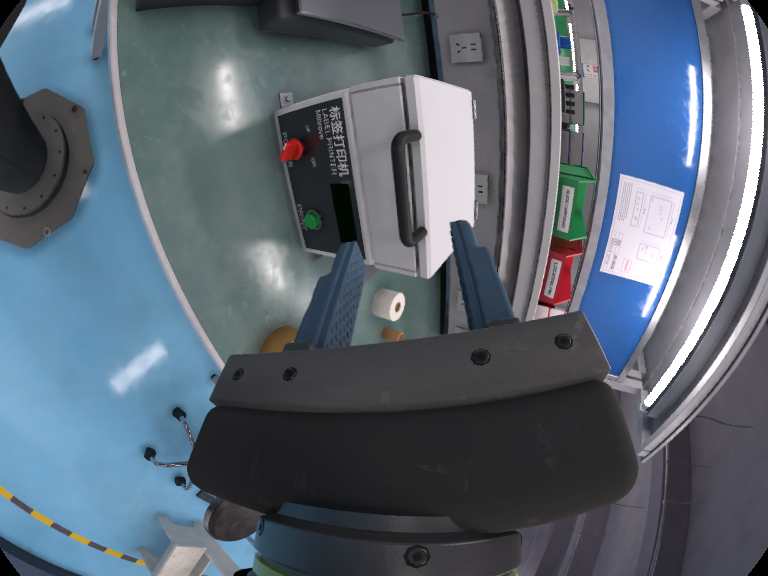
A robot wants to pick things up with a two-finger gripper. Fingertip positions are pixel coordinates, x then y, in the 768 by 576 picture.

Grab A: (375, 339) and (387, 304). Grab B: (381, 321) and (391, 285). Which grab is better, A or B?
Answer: B

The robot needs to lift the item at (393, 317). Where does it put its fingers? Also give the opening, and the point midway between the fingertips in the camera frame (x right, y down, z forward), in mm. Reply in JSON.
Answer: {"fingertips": [[380, 321], [391, 285]], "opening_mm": 86, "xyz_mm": [5, 36, 653]}

